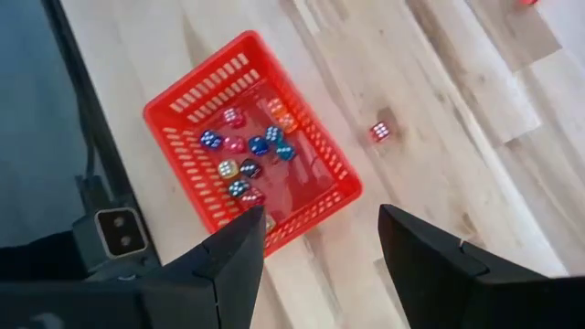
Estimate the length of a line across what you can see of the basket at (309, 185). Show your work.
Real span: about 15.3 cm
Opposite edges: (191, 72), (304, 232)
Apparent span = sqrt((304 - 191)^2 + (232 - 72)^2) = 196 px
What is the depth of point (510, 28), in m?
0.253
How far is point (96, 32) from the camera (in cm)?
32.3
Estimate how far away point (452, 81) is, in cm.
25.8
